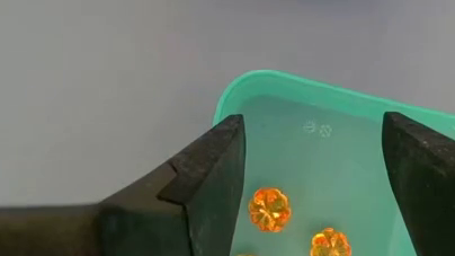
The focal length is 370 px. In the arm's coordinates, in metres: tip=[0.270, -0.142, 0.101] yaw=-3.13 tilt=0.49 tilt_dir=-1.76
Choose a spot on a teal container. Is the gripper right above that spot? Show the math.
Teal container: at (313, 121)
Where the gripper would land: (277, 129)
Offset right in the picture ≈ 0.021 m
Offset up in the picture ≈ 0.005 m
Picture right, in the arm's axes = (cos(yaw), sin(yaw)) = (cos(-3.13), sin(-3.13)) = (-1.000, -0.012)
Picture up, in the arm's axes = (-sin(yaw), cos(yaw)) = (0.012, -1.000)
Move = offset right × picture right + offset up × picture up = 0.021 × (-1.000, -0.012) + 0.005 × (0.012, -1.000) = (-0.021, -0.005) m
Goal = tip + move = (0.270, -0.142) + (-0.021, -0.005) = (0.249, -0.147) m
Length of the move = √((-0.021)² + (-0.005)²) = 0.022 m
Lined up (within 0.02 m)? 0.022 ≥ 0.02, so no
